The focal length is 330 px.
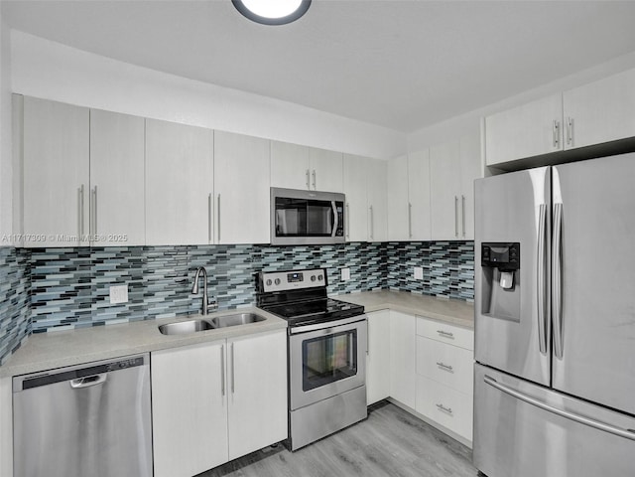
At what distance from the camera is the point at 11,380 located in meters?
1.44

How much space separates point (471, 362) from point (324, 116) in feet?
7.64

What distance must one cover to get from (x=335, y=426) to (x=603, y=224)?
2050mm

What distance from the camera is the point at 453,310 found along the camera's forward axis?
2512 millimetres

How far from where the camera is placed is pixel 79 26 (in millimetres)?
1793

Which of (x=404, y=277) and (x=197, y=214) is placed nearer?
(x=197, y=214)

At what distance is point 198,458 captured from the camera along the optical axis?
191 cm

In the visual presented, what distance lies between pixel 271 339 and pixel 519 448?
1.51 metres

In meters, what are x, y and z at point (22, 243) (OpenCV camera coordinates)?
(-1.49, 0.03, 1.68)

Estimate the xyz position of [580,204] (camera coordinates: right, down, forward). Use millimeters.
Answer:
(1228, -160, 1546)

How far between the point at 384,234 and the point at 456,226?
2.35ft

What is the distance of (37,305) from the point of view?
6.31 ft

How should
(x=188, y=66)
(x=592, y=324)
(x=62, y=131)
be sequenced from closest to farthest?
(x=592, y=324) < (x=62, y=131) < (x=188, y=66)

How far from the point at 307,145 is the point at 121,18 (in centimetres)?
155

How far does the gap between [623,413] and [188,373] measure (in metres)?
2.10

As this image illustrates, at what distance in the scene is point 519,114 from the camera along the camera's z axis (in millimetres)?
1929

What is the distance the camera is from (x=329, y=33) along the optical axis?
6.08 feet

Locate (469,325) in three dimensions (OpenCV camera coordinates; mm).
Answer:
(998, 569, 2174)

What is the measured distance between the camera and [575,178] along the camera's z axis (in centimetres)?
156

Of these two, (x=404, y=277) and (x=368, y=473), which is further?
(x=404, y=277)

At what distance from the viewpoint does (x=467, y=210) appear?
2.54 meters

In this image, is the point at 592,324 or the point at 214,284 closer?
the point at 592,324

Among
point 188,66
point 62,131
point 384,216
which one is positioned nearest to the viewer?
point 62,131
